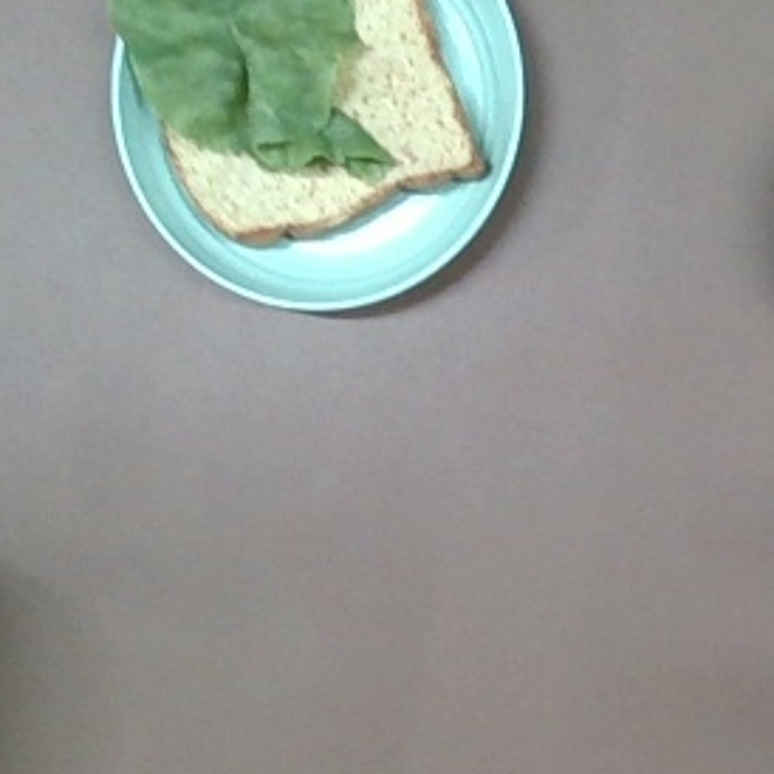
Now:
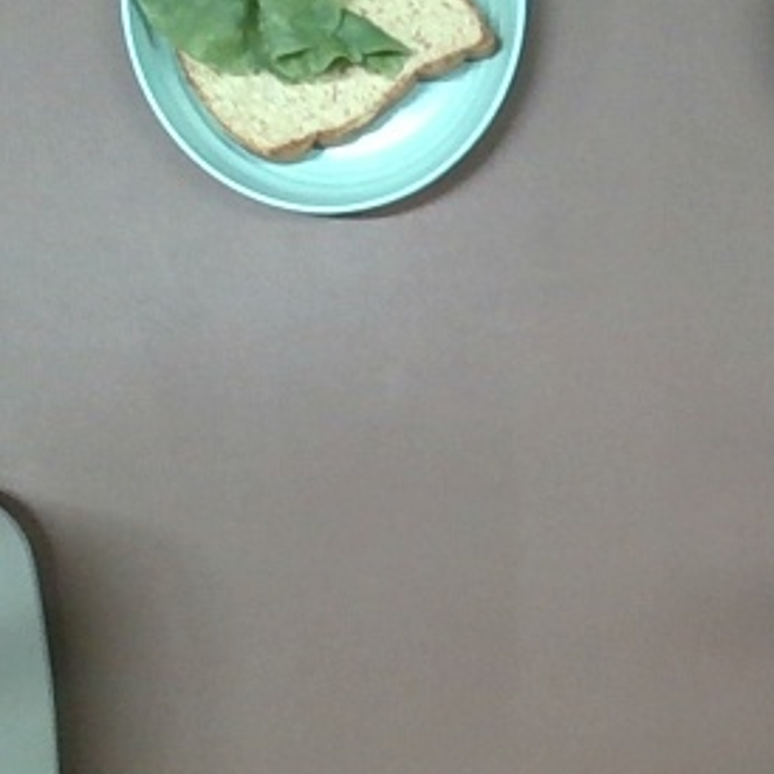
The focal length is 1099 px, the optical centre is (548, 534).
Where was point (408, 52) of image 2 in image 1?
[392, 162]
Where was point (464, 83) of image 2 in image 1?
[446, 202]
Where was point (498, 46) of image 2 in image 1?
[486, 172]
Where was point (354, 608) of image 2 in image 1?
[242, 708]
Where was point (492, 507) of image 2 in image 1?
[402, 631]
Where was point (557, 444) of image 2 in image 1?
[479, 581]
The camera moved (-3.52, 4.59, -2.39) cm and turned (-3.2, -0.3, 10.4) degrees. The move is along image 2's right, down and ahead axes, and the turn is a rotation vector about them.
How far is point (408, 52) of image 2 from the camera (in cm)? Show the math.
In image 1: (392, 162)
Lens distortion: small
Without the rotation = (392, 162) rotated by (3.2, 0.3, -10.4) degrees = (323, 128)
Shift in x = 323 - 408 = -85 px
Pixels from centre = 323 - 548 = -225 px
Depth = (focal length · move right - pixels from centre · move ahead) / shift = (1099 · (-3.52) - (-225) · (-2.39)) / (-85) = (-3868.48 - 537.75) / (-85) = -4406.23 / (-85) = 51.8 cm
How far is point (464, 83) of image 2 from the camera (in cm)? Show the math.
In image 1: (446, 202)
Lens distortion: small
Without the rotation = (446, 202) rotated by (3.2, 0.3, -10.4) degrees = (385, 158)
Shift in x = 385 - 464 = -79 px
Pixels from centre = 385 - 548 = -163 px
Depth = (focal length · move right - pixels from centre · move ahead) / shift = (1099 · (-3.52) - (-163) · (-2.39)) / (-79) = (-3868.48 - 389.57) / (-79) = -4258.05 / (-79) = 53.9 cm
